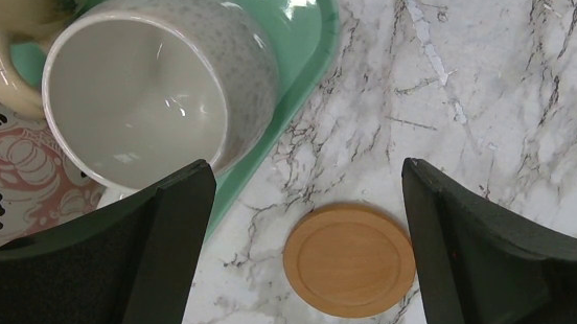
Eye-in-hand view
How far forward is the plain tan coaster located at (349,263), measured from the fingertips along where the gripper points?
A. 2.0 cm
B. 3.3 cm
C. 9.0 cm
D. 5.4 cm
A
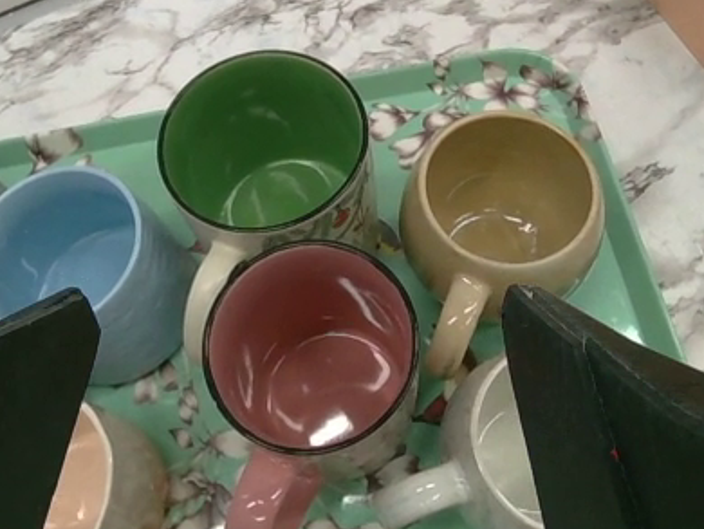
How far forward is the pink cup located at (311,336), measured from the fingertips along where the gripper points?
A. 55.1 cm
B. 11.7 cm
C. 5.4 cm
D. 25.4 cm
B
